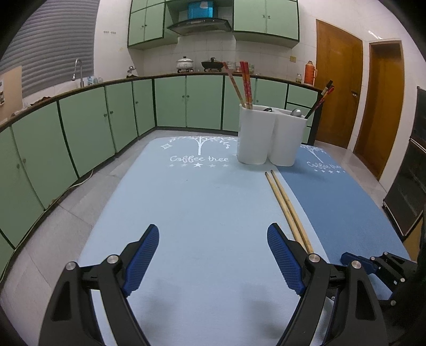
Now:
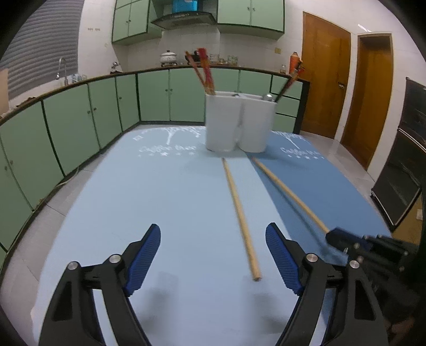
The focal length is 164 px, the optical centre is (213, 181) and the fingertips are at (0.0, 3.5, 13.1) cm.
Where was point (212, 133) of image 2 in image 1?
[245, 146]
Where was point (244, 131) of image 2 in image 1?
[275, 145]
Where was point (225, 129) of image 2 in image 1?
[259, 143]
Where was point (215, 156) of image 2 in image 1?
[248, 169]
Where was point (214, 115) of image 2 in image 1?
[248, 128]
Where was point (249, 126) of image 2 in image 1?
[281, 140]
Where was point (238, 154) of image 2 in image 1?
[270, 167]
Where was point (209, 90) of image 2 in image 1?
[247, 104]
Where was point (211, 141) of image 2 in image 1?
[244, 154]
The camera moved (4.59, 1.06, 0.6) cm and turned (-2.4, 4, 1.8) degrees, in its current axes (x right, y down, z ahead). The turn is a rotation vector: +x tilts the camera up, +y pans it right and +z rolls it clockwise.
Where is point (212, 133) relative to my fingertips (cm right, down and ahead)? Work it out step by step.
Match in image 1: (245, 146)
Lens distortion: too large to triangulate
Estimated depth ~ 33.3 cm
Right of the camera ~ -0.2 cm
Down from the camera ~ -10.0 cm
From the fingertips = (right, down, depth) - fingertips = (-0.2, -10.0, 33.3) - (0.0, 3.5, 13.1) = (-0.2, -13.5, 20.2) cm
Between the fingers? no
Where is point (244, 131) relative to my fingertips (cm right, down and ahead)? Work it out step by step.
Match in image 1: (275, 145)
Lens distortion: too large to triangulate
Estimated depth ~ 34.2 cm
Right of the camera ~ 6.8 cm
Down from the camera ~ -10.8 cm
From the fingertips = (right, down, depth) - fingertips = (6.8, -10.8, 34.2) - (0.0, 3.5, 13.1) = (6.8, -14.3, 21.1) cm
Between the fingers? no
